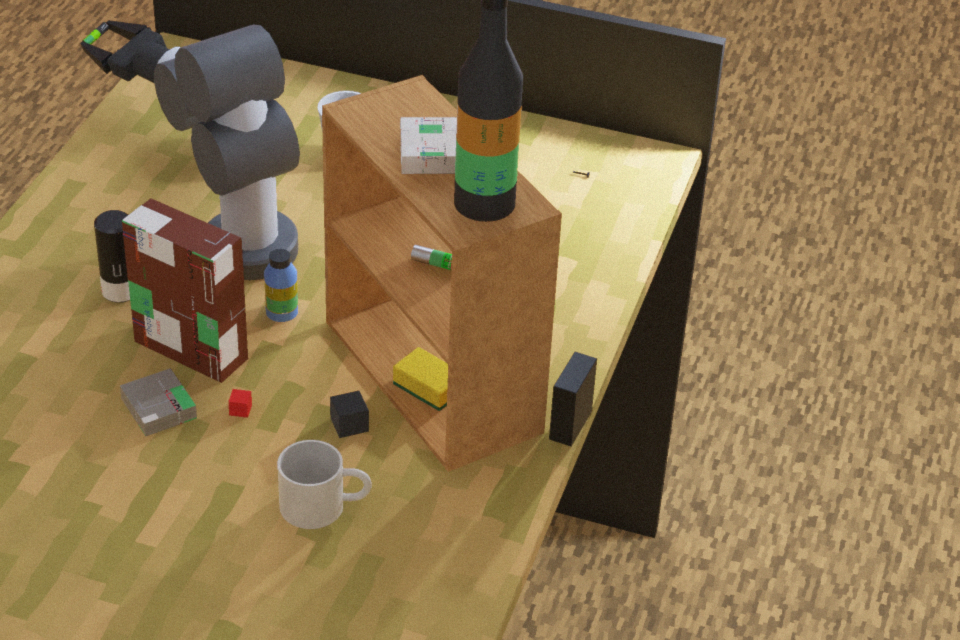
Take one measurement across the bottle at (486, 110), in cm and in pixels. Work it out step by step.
Physical size ≈ 7.4 cm
Edges: (457, 109), (520, 112)
Apparent size = sqrt((520 - 457)^2 + (112 - 109)^2) = 63 px
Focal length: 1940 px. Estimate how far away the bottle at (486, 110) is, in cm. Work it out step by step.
Distance = focal length * physical size / apparent size = 1940 * 7.4 / 63 = 227.9 cm
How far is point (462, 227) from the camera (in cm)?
235.9
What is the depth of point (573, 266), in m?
2.905
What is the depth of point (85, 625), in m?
2.349
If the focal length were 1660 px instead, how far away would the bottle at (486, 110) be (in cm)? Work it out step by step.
Distance = focal length * physical size / apparent size = 1660 * 7.4 / 63 = 195.0 cm
